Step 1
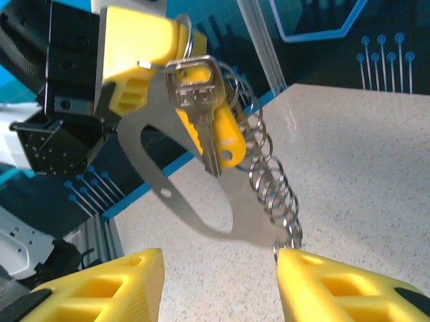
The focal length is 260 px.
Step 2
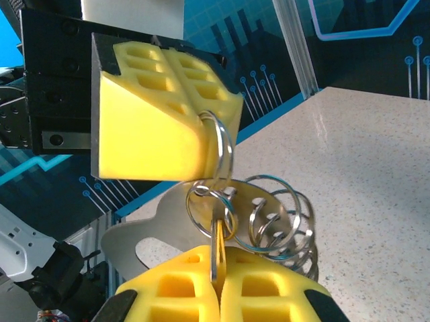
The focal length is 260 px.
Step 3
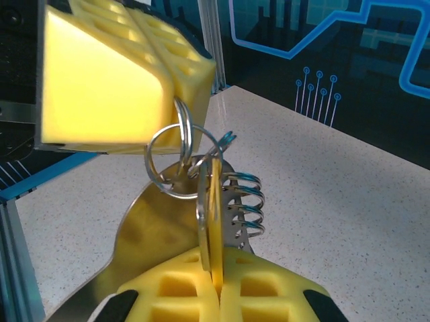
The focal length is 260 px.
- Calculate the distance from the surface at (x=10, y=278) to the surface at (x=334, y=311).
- around 23.5 inches
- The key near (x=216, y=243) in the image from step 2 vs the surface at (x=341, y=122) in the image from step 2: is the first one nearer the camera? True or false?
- true
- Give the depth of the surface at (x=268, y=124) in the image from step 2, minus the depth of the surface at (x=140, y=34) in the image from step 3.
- 28.1 inches
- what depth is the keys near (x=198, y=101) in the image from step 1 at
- around 5.0 inches
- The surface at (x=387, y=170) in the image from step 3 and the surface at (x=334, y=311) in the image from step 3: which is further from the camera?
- the surface at (x=387, y=170) in the image from step 3
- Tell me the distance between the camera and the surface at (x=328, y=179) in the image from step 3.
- around 21.3 inches
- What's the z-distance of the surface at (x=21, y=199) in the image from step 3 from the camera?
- around 24.3 inches
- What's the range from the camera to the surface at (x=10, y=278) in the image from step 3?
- around 18.4 inches
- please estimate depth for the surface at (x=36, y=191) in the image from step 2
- around 26.9 inches
